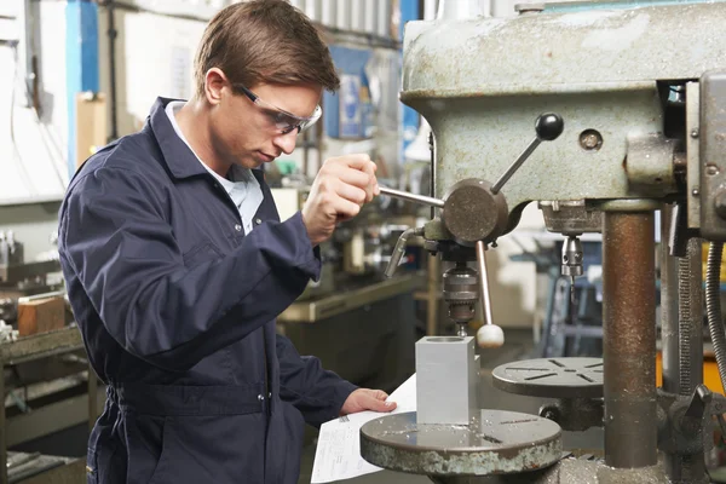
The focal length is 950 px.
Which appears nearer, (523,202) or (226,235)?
(523,202)

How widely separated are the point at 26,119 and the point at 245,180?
8.00ft

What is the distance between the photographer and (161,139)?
127 cm

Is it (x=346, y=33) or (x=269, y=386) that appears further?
(x=346, y=33)

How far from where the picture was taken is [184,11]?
13.9ft

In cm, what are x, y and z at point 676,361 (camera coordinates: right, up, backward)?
(45, -17, -137)

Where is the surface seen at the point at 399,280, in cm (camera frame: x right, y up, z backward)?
(18, -19, -474)

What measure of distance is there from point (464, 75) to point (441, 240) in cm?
18

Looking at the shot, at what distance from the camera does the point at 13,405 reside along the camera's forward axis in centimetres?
324

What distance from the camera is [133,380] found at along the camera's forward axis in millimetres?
1221

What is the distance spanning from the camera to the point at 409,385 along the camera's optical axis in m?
1.48

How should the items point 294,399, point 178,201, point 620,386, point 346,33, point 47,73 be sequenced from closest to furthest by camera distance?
point 620,386, point 178,201, point 294,399, point 47,73, point 346,33

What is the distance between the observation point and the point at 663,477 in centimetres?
99

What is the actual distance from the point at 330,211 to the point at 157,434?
416 mm

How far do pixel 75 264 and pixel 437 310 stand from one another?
16.2 ft

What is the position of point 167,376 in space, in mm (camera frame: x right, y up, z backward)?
(-249, -172, -1215)

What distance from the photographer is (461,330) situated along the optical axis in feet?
3.57

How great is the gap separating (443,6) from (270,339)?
0.52m

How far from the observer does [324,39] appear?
137 centimetres

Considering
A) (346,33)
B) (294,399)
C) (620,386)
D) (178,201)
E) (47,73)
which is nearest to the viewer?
(620,386)

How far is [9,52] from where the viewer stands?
3.47 metres

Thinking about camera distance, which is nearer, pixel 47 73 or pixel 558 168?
pixel 558 168

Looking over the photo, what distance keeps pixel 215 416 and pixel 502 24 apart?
615 millimetres
